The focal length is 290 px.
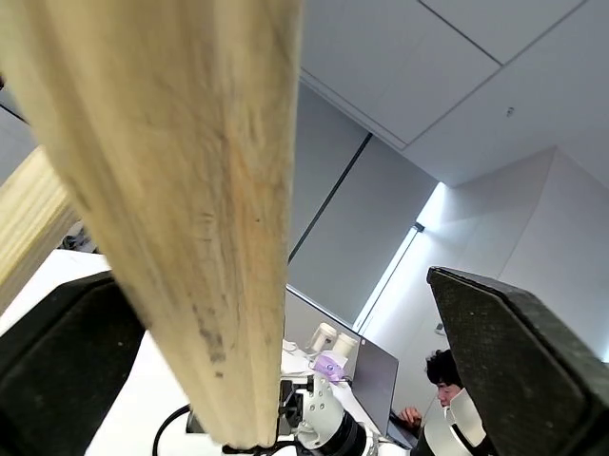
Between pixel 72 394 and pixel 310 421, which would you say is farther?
pixel 310 421

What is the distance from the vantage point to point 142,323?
3.00 inches

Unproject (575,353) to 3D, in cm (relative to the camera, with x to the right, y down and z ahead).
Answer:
(4.9, 1.9, 5.2)

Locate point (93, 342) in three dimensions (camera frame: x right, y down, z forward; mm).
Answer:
(-47, 21, 65)

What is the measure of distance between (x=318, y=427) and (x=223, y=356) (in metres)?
0.294

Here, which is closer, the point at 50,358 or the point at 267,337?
the point at 50,358

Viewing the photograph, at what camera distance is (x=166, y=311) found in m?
0.067

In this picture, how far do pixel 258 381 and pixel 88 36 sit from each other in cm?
9.1

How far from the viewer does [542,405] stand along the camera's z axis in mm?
53

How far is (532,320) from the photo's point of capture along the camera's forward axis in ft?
0.193

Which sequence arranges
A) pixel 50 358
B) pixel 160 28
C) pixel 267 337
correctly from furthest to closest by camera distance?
pixel 267 337
pixel 50 358
pixel 160 28

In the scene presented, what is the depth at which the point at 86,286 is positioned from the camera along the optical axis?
6.5cm

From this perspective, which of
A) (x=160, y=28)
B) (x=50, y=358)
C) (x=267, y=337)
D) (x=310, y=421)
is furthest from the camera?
(x=310, y=421)

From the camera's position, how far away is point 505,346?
0.201 feet

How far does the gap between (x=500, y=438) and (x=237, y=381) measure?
69 millimetres

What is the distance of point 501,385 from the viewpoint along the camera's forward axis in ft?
0.202

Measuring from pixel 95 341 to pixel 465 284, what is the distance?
0.302 feet

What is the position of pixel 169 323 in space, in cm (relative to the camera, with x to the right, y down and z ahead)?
(-3.2, 1.8, 7.0)

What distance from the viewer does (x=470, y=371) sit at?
7.3cm

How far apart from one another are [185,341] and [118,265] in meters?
0.025

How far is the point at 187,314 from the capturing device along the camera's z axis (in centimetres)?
6.6

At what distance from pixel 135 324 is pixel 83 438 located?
0.026 meters
